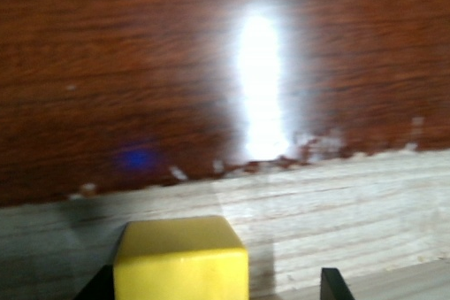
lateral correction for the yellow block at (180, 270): left
